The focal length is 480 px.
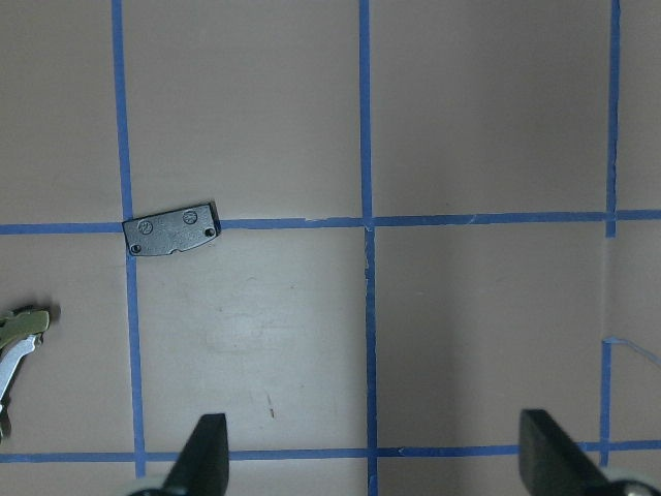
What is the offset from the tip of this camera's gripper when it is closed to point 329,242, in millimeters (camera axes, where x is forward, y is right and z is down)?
(321, -16, -65)

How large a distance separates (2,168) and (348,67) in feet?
1.175

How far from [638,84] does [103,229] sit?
549mm

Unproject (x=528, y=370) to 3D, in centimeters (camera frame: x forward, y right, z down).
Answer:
(49.1, 20.0, 12.4)

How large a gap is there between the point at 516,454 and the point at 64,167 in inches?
21.45

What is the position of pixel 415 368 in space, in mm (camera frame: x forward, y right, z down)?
(491, 84, 121)

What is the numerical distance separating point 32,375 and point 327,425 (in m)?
0.309

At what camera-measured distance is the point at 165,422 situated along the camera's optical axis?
1.627ft

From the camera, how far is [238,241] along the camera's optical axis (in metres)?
0.481

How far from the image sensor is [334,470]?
499 mm

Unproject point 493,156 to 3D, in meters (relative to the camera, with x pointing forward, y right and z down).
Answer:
(0.474, 0.158, -0.092)

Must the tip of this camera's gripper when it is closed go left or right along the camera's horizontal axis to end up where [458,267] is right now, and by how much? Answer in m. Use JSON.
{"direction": "right", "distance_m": 0.113}

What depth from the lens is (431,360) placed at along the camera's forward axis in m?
0.490

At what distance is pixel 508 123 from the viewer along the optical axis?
1.548 feet

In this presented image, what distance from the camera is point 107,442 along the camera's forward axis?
49.8 cm

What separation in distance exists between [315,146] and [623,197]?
0.311 meters

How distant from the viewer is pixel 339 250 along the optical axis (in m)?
0.482

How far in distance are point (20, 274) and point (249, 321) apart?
0.777 feet

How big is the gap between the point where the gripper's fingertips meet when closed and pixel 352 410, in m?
0.351

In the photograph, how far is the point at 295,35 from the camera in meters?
0.465

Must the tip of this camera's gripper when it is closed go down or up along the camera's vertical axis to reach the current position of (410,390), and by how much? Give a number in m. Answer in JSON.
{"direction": "down", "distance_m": 0.087}

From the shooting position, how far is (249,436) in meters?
0.497
